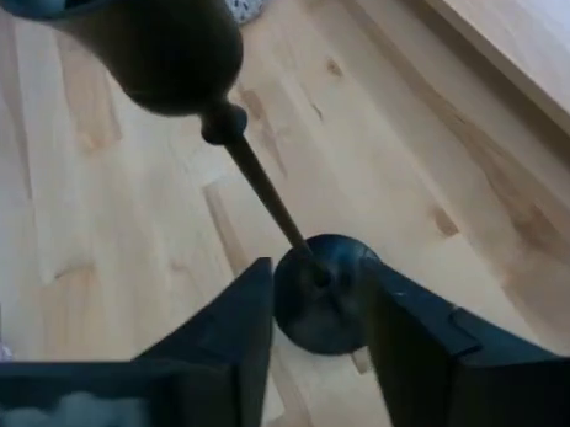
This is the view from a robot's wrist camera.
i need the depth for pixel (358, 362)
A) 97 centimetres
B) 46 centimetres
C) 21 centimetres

C)

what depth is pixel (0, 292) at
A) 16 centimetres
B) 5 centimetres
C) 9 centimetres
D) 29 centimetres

D)

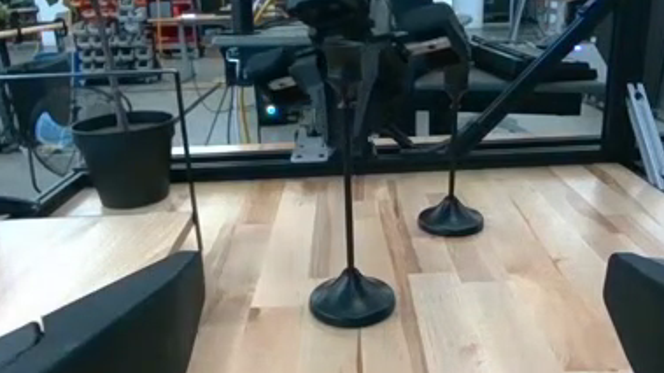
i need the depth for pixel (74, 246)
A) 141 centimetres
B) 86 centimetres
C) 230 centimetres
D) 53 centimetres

D)

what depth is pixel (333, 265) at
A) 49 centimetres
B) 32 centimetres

A)

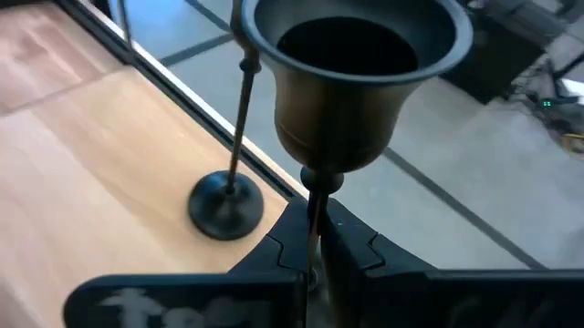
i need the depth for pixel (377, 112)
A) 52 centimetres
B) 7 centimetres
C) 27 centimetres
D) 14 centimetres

B)

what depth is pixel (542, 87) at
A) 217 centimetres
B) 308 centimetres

A)

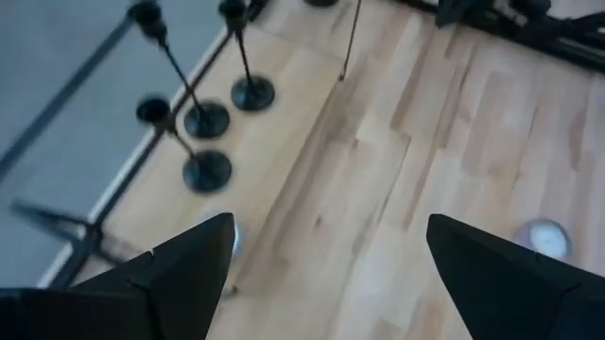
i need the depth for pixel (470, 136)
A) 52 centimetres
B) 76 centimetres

A)

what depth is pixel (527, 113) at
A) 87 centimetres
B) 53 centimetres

B)

